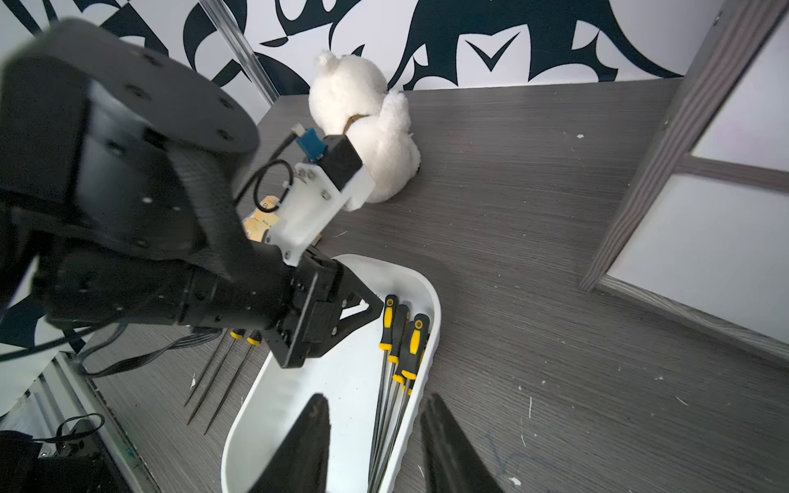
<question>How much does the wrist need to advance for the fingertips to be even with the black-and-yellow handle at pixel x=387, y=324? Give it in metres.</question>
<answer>0.182 m</answer>
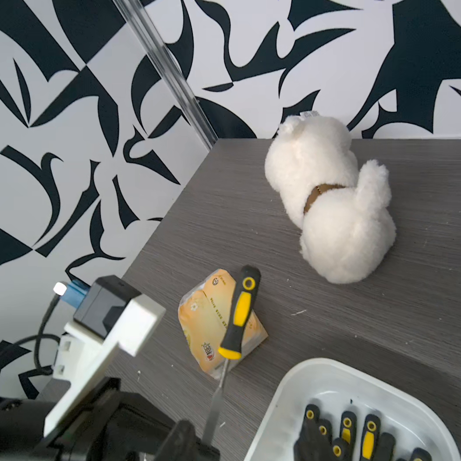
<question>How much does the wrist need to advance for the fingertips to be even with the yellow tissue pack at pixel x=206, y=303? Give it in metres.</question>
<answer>0.318 m</answer>
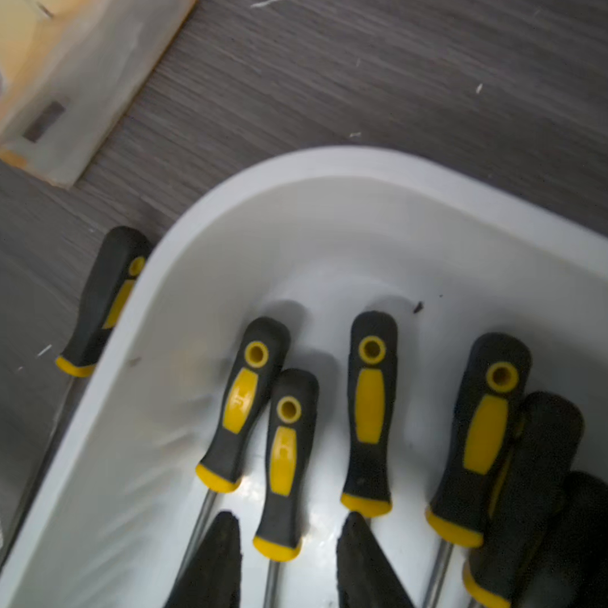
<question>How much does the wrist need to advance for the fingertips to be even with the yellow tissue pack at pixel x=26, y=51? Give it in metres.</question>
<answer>0.088 m</answer>
